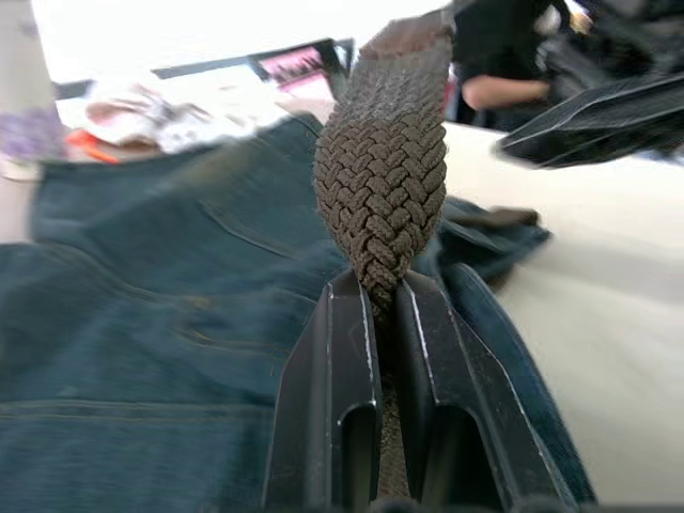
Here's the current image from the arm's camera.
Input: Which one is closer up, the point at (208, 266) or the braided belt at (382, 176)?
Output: braided belt at (382, 176)
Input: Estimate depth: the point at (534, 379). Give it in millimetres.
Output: 193
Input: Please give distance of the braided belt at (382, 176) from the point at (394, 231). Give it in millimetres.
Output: 14
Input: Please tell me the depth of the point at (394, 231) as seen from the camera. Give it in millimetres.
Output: 87
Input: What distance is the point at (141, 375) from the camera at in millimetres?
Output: 222
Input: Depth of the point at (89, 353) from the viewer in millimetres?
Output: 235
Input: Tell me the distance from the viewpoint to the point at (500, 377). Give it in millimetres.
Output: 64
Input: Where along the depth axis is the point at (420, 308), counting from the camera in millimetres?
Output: 74
